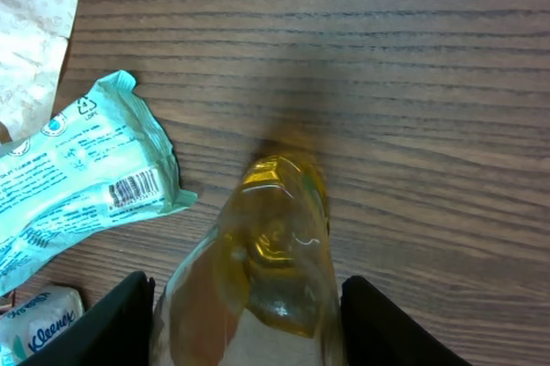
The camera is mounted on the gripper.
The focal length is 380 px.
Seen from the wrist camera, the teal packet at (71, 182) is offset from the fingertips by 0.093 m left.
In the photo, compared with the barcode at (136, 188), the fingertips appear lower.
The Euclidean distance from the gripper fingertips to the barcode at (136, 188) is 0.112 m.
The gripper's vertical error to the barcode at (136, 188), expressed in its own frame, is 0.021 m down.
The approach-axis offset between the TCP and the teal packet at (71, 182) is 0.091 m.
